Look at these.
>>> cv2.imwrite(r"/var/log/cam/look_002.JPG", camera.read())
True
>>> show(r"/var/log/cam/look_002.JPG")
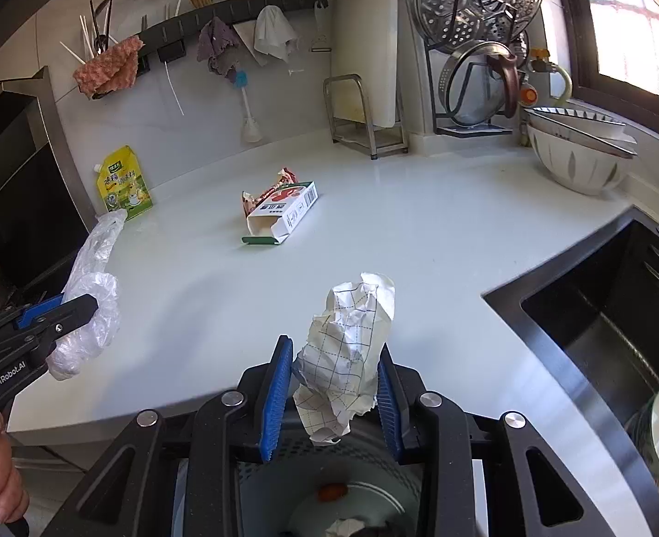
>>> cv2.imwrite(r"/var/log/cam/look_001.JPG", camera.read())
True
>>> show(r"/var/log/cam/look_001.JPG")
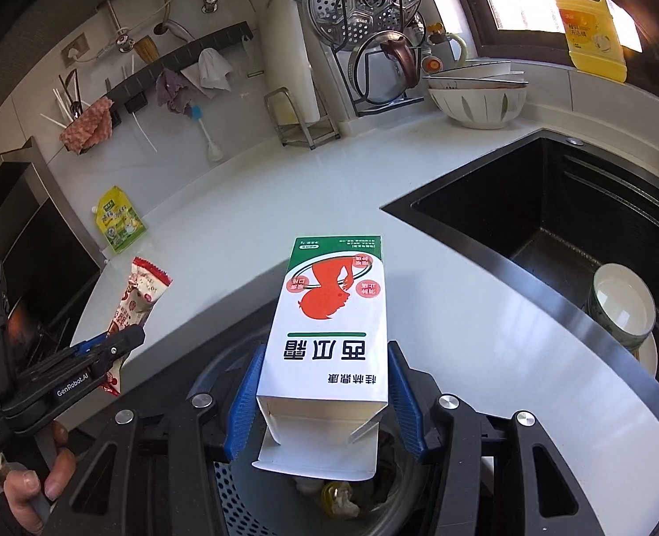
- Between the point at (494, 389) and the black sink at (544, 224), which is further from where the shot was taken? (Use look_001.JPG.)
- The black sink at (544, 224)
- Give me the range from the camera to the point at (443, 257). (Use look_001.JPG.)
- 8.0 inches
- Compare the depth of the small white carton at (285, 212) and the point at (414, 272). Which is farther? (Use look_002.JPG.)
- The small white carton at (285, 212)
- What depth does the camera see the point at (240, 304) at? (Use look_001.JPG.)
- 10.8 inches
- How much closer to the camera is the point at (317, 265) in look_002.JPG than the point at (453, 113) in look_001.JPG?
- 5.3 inches
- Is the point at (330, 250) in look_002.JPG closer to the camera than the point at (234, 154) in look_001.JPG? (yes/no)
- Yes
